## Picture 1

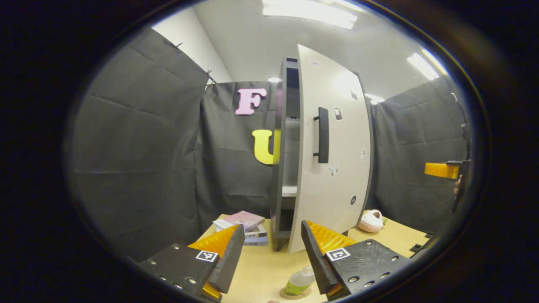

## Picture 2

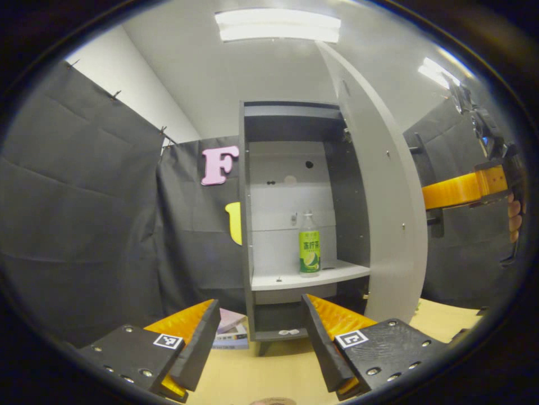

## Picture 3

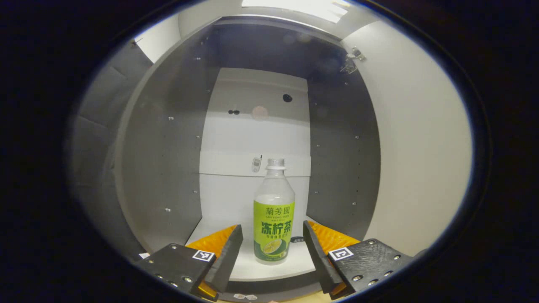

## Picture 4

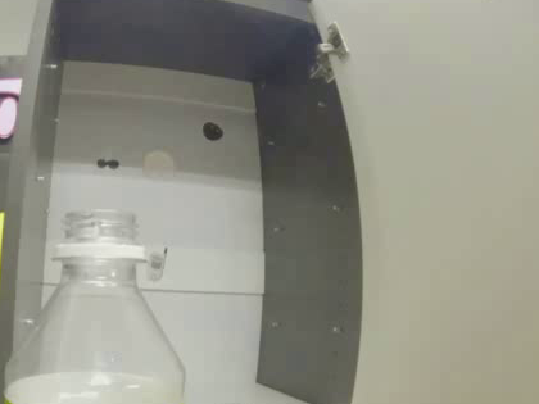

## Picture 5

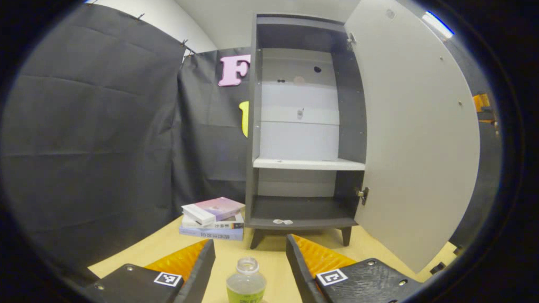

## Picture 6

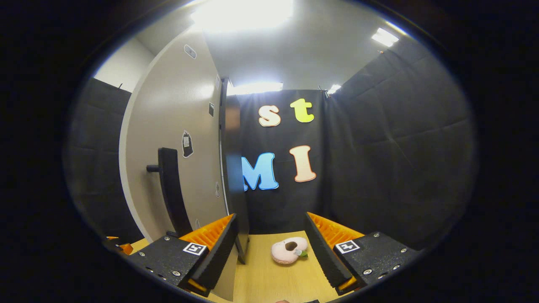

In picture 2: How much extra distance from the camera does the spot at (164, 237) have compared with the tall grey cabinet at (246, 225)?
0.554m

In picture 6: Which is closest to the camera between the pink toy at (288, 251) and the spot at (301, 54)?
the pink toy at (288, 251)

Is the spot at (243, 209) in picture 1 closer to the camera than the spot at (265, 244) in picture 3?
no

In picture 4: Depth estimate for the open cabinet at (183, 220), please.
0.671m

